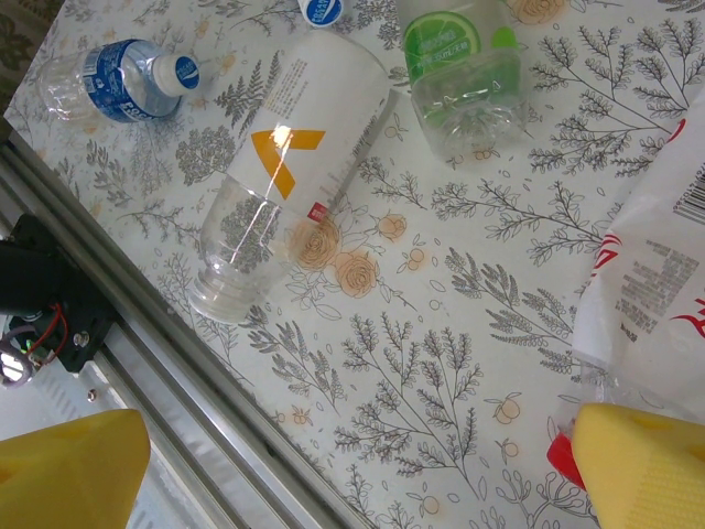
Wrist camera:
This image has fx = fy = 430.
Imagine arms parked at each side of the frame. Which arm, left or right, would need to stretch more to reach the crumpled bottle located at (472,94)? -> left
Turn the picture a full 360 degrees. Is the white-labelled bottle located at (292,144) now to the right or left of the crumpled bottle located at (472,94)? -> left
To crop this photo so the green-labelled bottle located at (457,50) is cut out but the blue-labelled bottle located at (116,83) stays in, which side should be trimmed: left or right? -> right
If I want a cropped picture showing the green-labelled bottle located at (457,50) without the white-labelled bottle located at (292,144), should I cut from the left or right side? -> left
